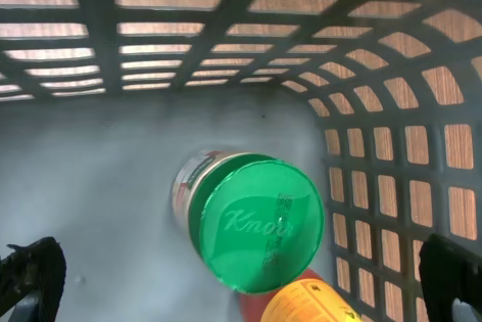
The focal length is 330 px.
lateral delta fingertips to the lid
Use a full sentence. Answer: Taken left-right from the claw, the lid is located 7mm to the right.
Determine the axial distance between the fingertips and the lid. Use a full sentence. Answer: Only counting the approach direction, the lid is forward of the fingertip plane by 51mm.
